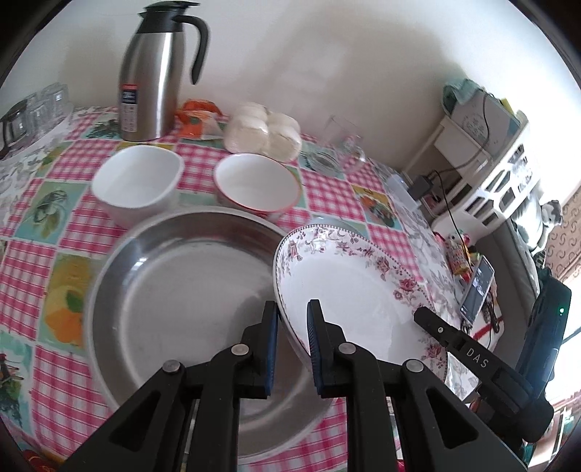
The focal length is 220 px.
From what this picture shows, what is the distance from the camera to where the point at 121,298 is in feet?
0.475

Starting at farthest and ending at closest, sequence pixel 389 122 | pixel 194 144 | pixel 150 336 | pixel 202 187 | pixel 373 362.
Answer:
1. pixel 389 122
2. pixel 194 144
3. pixel 202 187
4. pixel 150 336
5. pixel 373 362

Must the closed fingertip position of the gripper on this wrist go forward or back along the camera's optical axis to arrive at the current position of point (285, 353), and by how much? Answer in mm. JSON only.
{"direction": "forward", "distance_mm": 62}

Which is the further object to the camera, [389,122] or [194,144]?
[389,122]

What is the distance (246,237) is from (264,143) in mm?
227

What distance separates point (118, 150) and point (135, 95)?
103 mm

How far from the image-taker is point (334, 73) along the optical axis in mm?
424

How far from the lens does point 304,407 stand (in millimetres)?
159

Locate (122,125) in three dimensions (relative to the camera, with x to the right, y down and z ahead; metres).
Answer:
(-0.304, -0.226, 0.271)

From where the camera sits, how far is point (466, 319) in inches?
14.48

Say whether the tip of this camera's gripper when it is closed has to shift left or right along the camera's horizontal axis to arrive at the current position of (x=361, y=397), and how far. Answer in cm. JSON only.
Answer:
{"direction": "right", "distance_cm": 2.1}

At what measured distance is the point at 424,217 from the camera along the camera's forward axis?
1.823ft

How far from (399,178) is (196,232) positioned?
566 millimetres

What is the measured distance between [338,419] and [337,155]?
44.2cm

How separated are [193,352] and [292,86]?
58.0cm

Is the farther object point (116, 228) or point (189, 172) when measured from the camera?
point (189, 172)

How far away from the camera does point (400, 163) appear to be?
0.690 meters

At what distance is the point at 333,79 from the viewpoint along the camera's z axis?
44.0cm

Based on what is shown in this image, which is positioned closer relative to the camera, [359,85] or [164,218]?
[164,218]

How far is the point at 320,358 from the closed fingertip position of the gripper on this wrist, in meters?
0.056

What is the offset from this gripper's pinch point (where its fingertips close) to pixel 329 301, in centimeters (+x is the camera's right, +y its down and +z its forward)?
(3.5, 1.0, 5.5)

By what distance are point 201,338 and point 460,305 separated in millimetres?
502

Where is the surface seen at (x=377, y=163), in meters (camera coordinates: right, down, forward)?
(0.275, -0.269, 0.620)

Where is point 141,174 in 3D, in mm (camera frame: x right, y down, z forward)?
(-203, -104, 245)

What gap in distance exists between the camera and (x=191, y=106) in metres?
0.358

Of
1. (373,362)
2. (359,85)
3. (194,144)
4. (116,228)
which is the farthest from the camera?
(359,85)

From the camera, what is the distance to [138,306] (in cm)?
15.4
